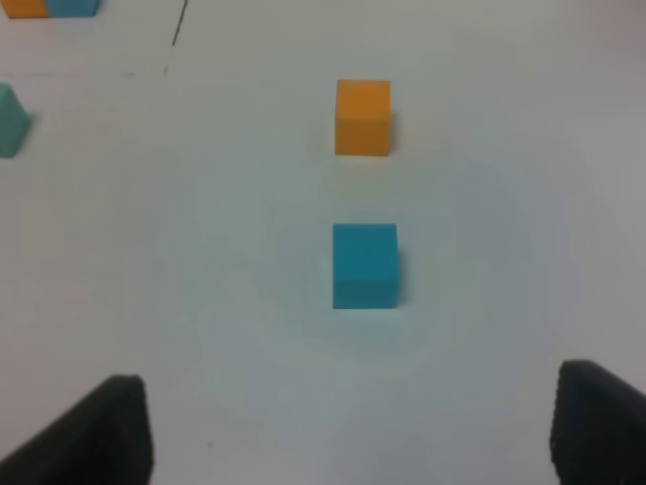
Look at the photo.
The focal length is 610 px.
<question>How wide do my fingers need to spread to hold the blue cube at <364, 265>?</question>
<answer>4.0 cm or so.</answer>
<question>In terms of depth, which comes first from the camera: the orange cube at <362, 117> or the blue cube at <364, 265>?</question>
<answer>The blue cube is closer to the camera.</answer>
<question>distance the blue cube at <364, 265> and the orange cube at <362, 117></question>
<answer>Looks like 12.7 cm.</answer>
